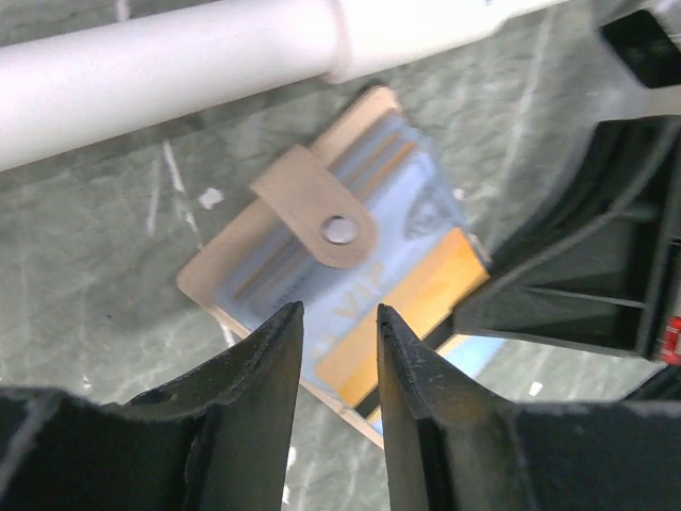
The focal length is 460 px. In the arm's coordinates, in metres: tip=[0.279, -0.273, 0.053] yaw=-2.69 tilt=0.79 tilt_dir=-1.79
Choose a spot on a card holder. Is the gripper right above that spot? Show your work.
Card holder: at (260, 250)
Going straight down, the gripper lands at: (305, 289)
Error right in the picture ≈ -0.012 m
Error up in the picture ≈ 0.014 m
Picture right, in the arm's axes = (cos(yaw), sin(yaw)) = (cos(-2.69), sin(-2.69)) = (-0.900, -0.436)
Picture up, in the arm's axes = (-sin(yaw), cos(yaw)) = (0.436, -0.900)
Move = error right × picture right + error up × picture up = -0.012 × (-0.900, -0.436) + 0.014 × (0.436, -0.900) = (0.017, -0.007) m
Goal = tip + move = (0.279, -0.273) + (0.017, -0.007) = (0.296, -0.280) m
Distance to move = √(0.017² + (-0.007)²) = 0.018 m
Lined up (within 0.02 m)? 0.018 < 0.02, so yes
